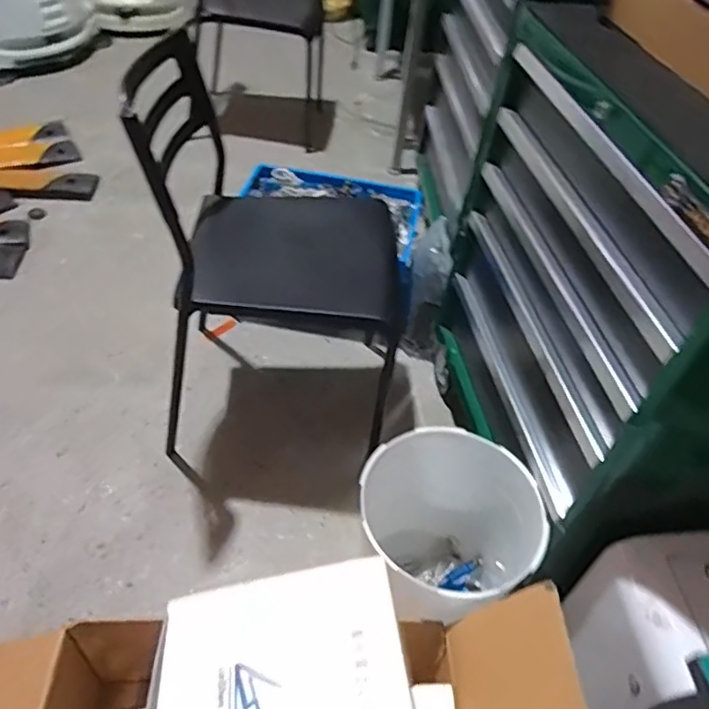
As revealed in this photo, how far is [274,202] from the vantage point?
1.292 meters

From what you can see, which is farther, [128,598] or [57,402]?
[57,402]

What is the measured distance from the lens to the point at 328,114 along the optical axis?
7.591ft

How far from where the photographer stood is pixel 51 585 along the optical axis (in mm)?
1168

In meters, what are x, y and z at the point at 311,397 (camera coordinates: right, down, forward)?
(-0.103, 0.103, 1.465)

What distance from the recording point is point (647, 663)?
0.803 metres

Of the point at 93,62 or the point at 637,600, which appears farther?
the point at 93,62

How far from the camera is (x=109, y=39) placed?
7.992 feet

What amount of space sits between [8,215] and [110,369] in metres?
0.728

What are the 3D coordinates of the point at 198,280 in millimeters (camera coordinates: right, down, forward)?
(-327, -155, 1279)

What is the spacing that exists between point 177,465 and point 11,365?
1.830 feet

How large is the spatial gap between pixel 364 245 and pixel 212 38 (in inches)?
46.41

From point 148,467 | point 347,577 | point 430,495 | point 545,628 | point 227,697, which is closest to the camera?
point 227,697

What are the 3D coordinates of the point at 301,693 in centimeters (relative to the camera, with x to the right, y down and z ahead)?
(-4.3, 27.0, 48.6)

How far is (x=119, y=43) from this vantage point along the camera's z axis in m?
2.501

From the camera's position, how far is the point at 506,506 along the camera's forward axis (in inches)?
44.94

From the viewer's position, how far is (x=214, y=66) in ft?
7.302

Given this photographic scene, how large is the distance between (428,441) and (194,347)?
0.749 metres

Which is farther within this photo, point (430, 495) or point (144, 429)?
point (144, 429)

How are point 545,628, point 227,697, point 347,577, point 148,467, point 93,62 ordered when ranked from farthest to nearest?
point 93,62
point 148,467
point 545,628
point 347,577
point 227,697

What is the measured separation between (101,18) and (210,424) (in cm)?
186.6

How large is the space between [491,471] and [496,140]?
0.596 m

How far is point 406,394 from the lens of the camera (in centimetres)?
151.1
